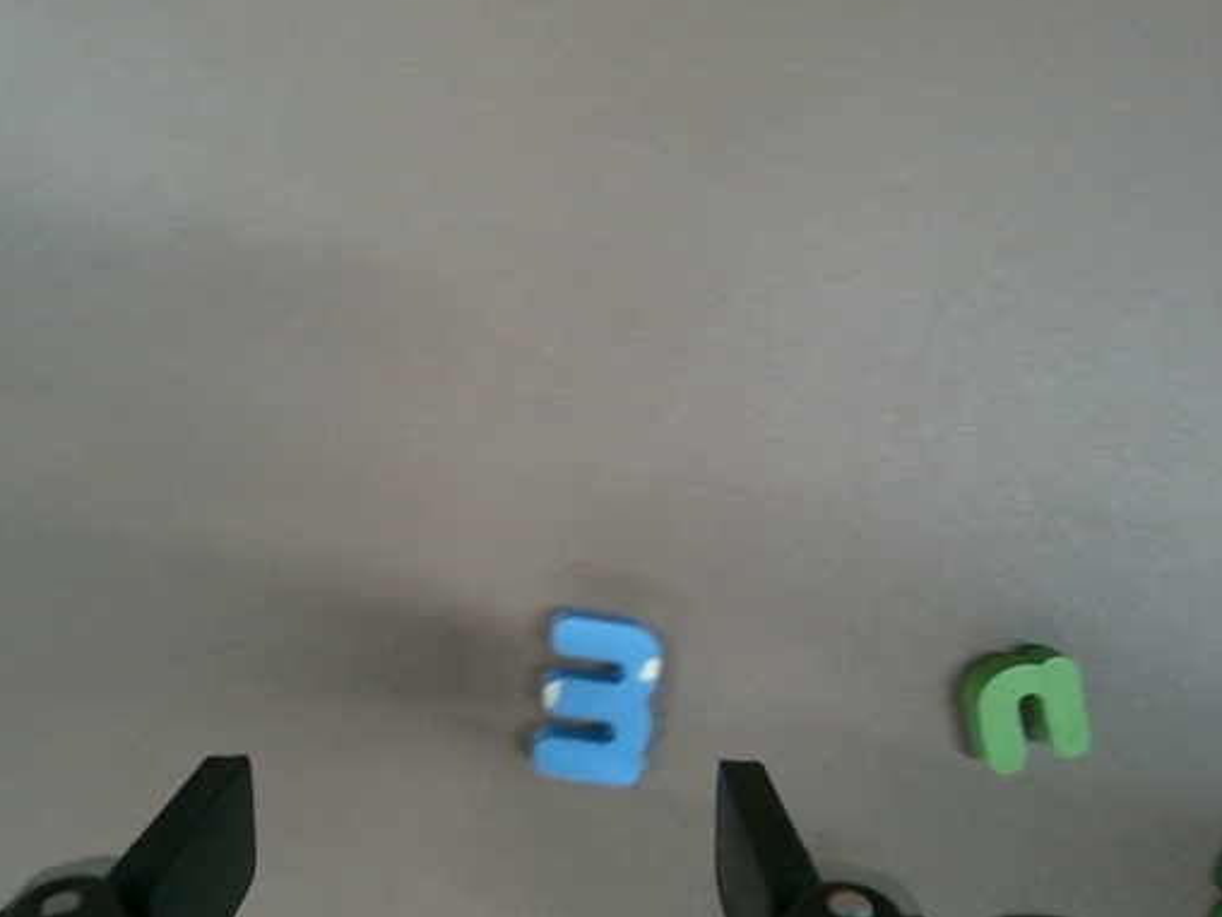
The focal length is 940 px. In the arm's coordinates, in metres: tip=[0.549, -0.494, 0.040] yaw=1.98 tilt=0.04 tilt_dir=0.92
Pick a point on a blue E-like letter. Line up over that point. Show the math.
Blue E-like letter: at (600, 701)
Spot straight below the gripper: (492, 726)
Gap right in the image ≈ 0.024 m
Gap up in the image ≈ 0.008 m
Image right, in the arm's axes = (cos(yaw), sin(yaw)) = (cos(1.98), sin(1.98)) = (-0.398, 0.917)
Image up, in the arm's axes = (-sin(yaw), cos(yaw)) = (-0.917, -0.398)
Move = gap right × image right + gap up × image up = 0.024 × (-0.398, 0.917) + 0.008 × (-0.917, -0.398) = (-0.017, 0.019) m
Goal = tip + move = (0.549, -0.494) + (-0.017, 0.019) = (0.532, -0.475) m
Length of the move = √((-0.017)² + 0.019²) = 0.025 m
Lined up before moving (within 0.02 m)? 0.025 ≥ 0.02, so no
